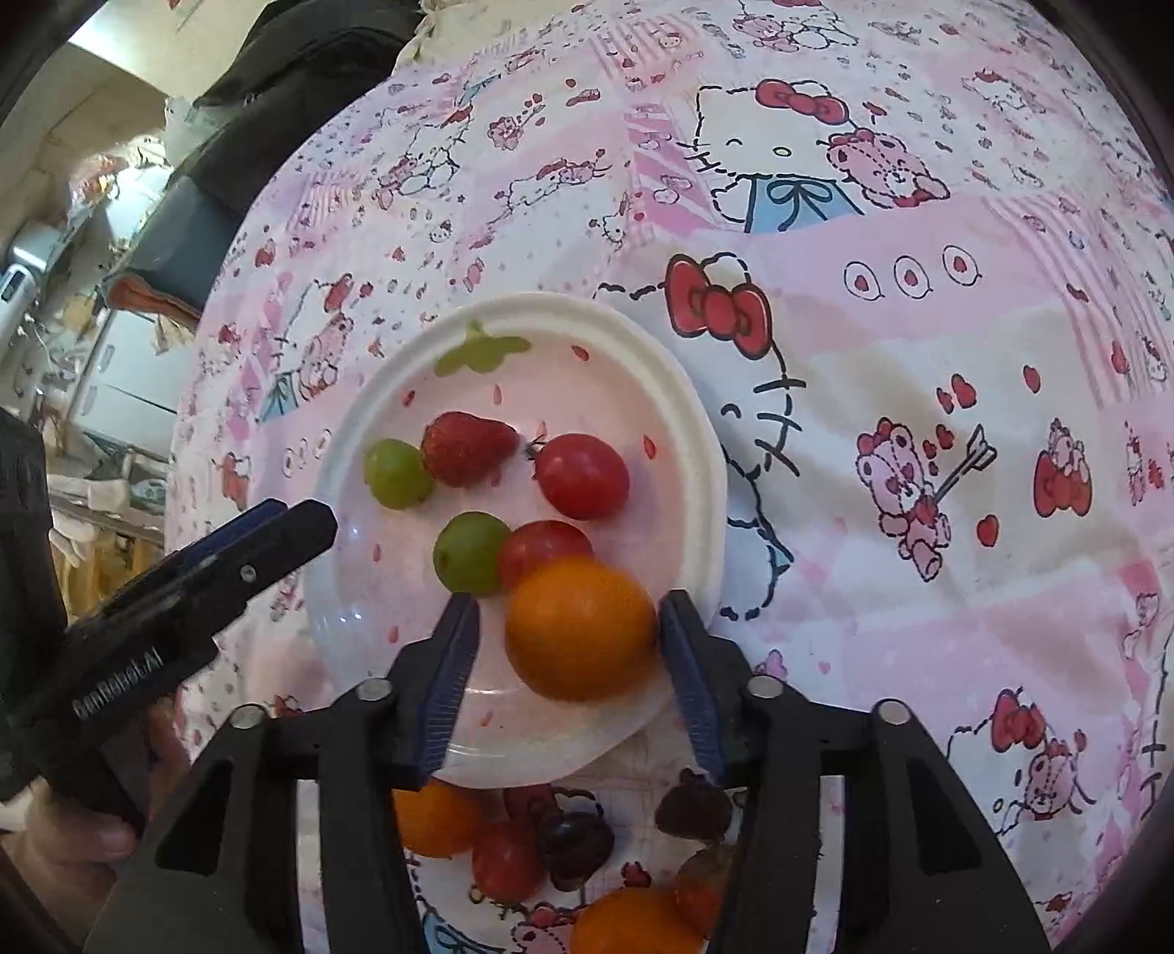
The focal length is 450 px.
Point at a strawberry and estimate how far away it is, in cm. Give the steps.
Location: (462, 448)
Edges: (432, 475), (491, 420)
Size in pixels = √((491 - 432)² + (475 - 420)²) = 81 px
True size ≈ 3.4 cm
Depth = focal length · true size / size in pixels = 450 · 3.4 / 81 = 18.9 cm
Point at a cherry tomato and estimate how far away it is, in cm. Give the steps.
Location: (580, 472)
Edges: (536, 476), (629, 476)
Size in pixels = 629 - 536 = 93 px
True size ≈ 3.2 cm
Depth = focal length · true size / size in pixels = 450 · 3.2 / 93 = 15.5 cm
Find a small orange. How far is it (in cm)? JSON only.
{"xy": [580, 624], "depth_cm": 10.1}
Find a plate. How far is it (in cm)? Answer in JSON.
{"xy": [552, 365], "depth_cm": 18.3}
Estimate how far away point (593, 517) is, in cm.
15.5
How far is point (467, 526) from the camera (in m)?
0.16
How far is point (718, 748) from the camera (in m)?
0.06
